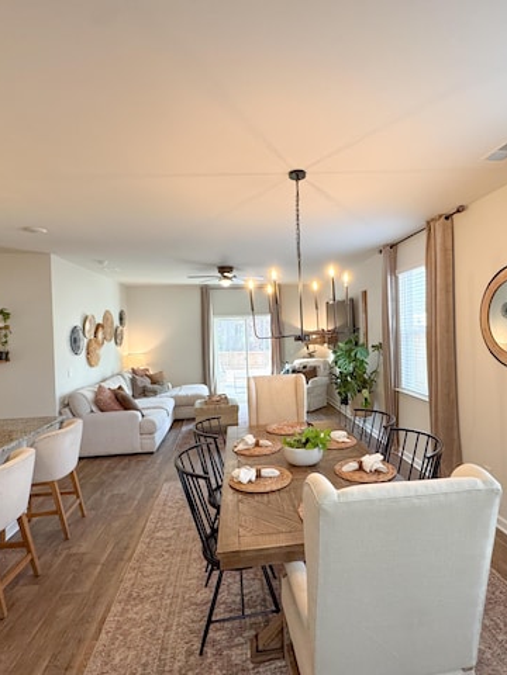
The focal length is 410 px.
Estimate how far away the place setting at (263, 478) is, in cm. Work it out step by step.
Opposite edges: (226, 480), (291, 480)
Real size ≈ 34.5 cm
Size in the image = 291 − 226 = 65 px
Depth = focal length × real size / size in the image = 410 × 34.5 / 65 = 217.6 cm
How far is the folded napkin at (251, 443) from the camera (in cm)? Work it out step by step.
Opposite edges: (234, 446), (272, 443)
Real size ≈ 26.5 cm
Size in the image = √((272 − 234)² + (446 − 443)²) = 38 px
Depth = focal length × real size / size in the image = 410 × 26.5 / 38 = 285.9 cm
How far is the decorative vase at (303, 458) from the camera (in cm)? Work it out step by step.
Opposite edges: (284, 455), (323, 457)
Real size ≈ 23.1 cm
Size in the image = √((323 − 284)² + (457 − 455)²) = 39 px
Depth = focal length × real size / size in the image = 410 × 23.1 / 39 = 242.8 cm
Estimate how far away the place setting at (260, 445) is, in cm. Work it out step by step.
Opposite edges: (236, 441), (279, 451)
Real size ≈ 29.8 cm
Size in the image = √((279 − 236)² + (451 − 441)²) = 44 px
Depth = focal length × real size / size in the image = 410 × 29.8 / 44 = 277.7 cm
